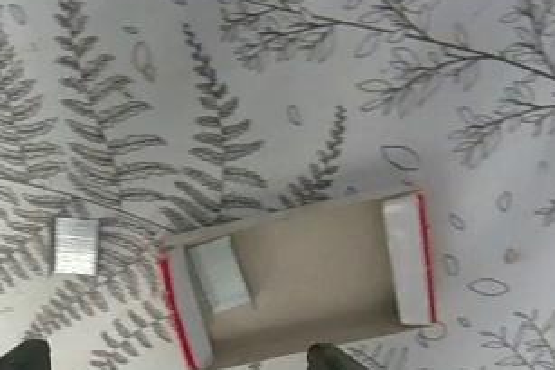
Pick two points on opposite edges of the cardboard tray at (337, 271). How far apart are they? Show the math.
True size ≈ 6.7 cm
Edges: (170, 308), (428, 251)
Size in the image = sqrt((428 - 170)^2 + (308 - 251)^2) = 264 px
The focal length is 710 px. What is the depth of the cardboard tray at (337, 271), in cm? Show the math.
Depth = focal length * true size / size in the image = 710 * 6.7 / 264 = 18.0 cm
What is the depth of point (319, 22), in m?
0.169
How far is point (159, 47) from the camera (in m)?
0.172
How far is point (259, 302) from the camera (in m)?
0.196
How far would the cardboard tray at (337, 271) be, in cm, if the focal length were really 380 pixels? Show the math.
Depth = focal length * true size / size in the image = 380 * 6.7 / 264 = 9.6 cm
